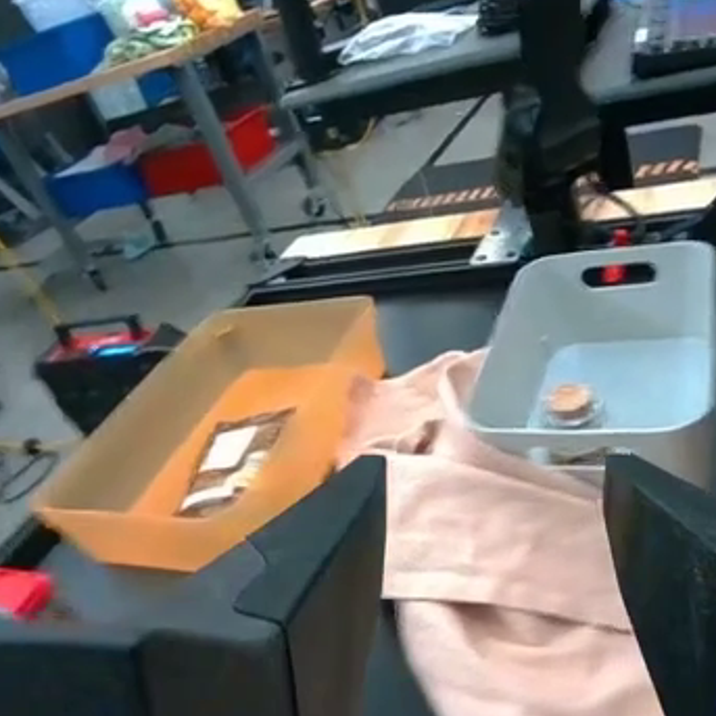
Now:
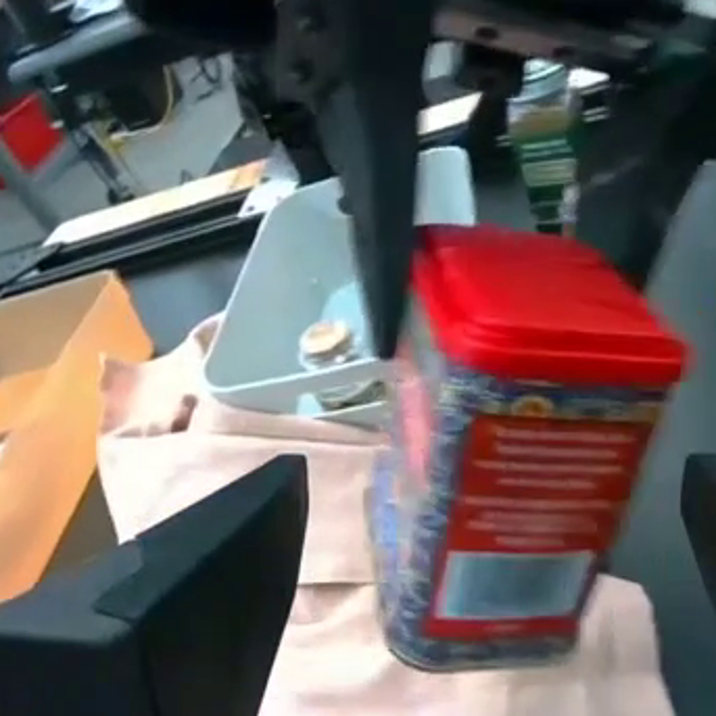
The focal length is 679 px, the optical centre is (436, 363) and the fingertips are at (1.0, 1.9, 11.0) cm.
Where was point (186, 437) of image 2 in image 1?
[433, 460]
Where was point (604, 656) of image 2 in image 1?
out of view
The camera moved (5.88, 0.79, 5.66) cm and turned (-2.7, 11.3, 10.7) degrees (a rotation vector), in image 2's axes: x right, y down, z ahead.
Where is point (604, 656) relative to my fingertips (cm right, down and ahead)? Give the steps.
Match in image 1: out of view, so can't triangulate
Depth ≈ 24.7 cm
Right of the camera ≈ 6.2 cm
Down from the camera ≈ 10.8 cm
Offset = (right, down, depth) - fingertips = (6.2, 10.8, 24.7) - (1.0, 1.9, 11.0) = (5.2, 8.9, 13.7) cm
Between the fingers? no
